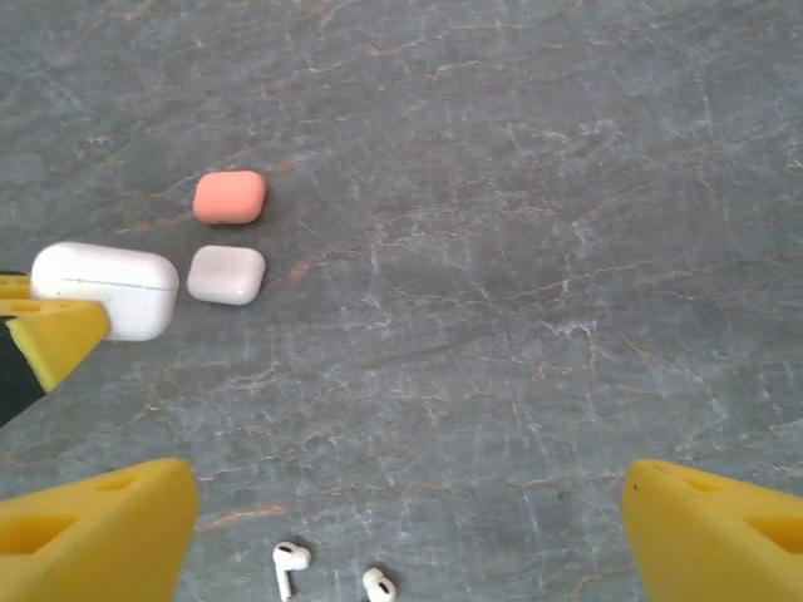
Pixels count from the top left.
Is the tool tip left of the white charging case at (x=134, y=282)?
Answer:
Nope.
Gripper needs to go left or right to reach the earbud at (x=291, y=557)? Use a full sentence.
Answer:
Measured against the claw, the earbud at (x=291, y=557) lies left.
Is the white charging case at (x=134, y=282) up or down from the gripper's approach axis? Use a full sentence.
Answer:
To aim directly at the white charging case at (x=134, y=282), the end effector must shift, in its own frame, down.
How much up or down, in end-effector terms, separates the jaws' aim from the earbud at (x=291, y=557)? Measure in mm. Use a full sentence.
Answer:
The vertical component of the earbud at (x=291, y=557)'s offset from the gripper axis, in the wrist image, is 202mm down.
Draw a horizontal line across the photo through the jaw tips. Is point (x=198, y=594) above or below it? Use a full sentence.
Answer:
In the photo, point (x=198, y=594) is below the jaw tips.
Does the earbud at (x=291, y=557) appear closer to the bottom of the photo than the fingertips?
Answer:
Yep.
